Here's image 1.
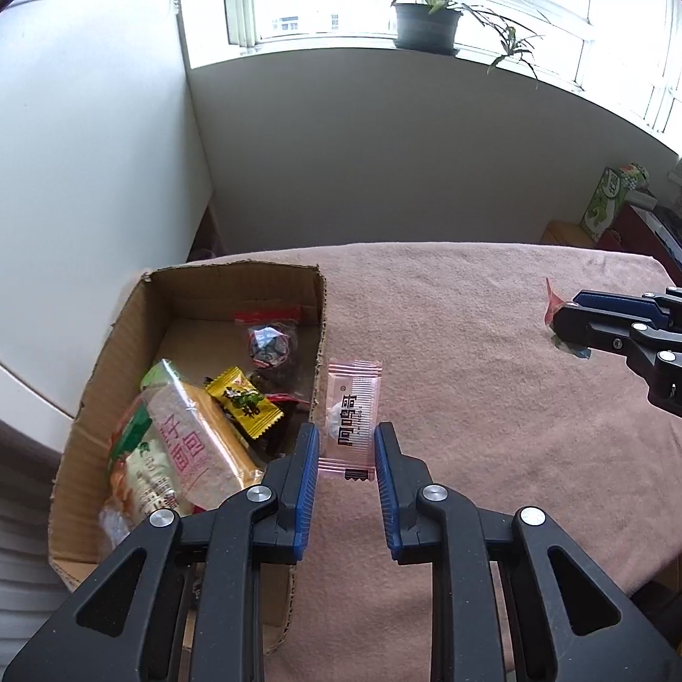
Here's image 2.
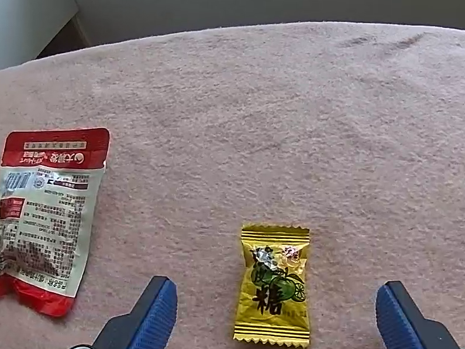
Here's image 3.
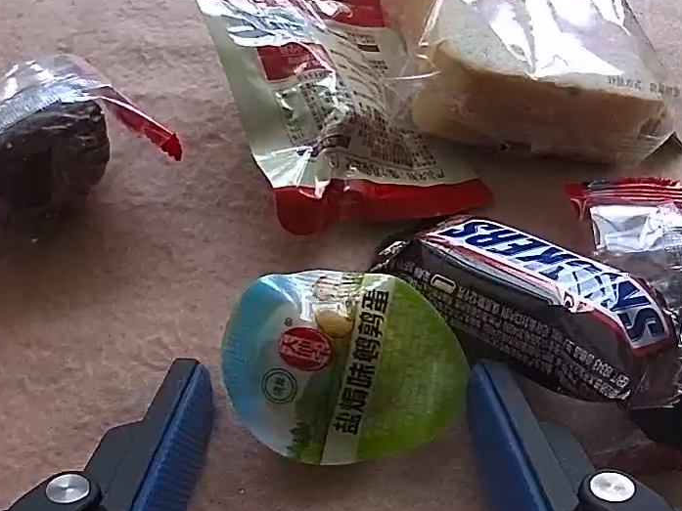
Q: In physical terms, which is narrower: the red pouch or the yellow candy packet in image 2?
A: yellow candy packet
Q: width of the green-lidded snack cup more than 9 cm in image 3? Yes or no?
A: no
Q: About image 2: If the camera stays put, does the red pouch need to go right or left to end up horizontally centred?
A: right
